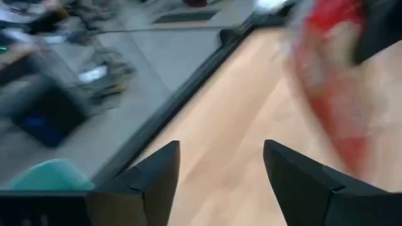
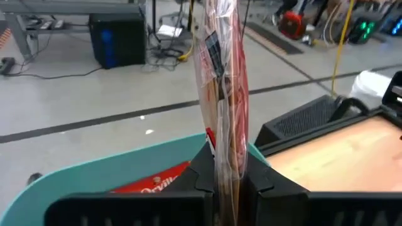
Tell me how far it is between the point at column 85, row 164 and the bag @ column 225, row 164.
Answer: about 20.1 cm
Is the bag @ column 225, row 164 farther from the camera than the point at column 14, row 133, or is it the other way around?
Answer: the point at column 14, row 133
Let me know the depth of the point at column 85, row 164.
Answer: about 21.7 cm
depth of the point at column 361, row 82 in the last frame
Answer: about 140.0 cm
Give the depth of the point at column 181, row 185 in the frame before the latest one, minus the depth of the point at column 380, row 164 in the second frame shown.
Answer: -14.6 cm
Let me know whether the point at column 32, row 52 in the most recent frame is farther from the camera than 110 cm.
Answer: yes
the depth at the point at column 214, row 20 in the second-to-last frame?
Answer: about 319.2 cm
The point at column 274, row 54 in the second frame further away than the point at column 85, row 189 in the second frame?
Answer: yes
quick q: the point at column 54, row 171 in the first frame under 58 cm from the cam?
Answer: yes
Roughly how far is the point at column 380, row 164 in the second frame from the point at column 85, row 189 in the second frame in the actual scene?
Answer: about 58.6 cm
